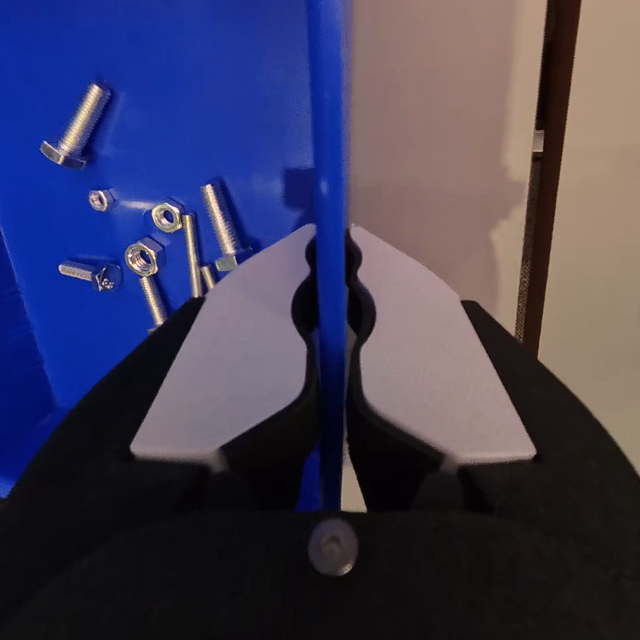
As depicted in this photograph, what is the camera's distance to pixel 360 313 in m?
0.102

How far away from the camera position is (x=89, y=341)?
0.769 feet

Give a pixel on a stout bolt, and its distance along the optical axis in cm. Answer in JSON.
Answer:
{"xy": [77, 128], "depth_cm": 16.8}

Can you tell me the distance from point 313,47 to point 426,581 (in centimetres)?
7.8

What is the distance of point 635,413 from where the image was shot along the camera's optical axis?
8.99 inches

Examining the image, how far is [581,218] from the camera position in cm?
18.1

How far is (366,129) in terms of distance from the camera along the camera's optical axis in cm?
16.0

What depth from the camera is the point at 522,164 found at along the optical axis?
0.511 ft

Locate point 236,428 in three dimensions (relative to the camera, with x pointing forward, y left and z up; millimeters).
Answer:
(70, 13, -17)

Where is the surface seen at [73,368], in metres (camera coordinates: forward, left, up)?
(0.245, 0.139, -0.025)

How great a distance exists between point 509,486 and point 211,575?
0.041 m

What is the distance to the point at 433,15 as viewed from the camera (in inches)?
5.31

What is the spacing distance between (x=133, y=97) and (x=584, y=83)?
18.9 cm

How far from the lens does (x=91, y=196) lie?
18.7cm

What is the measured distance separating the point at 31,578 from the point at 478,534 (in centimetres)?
5.4
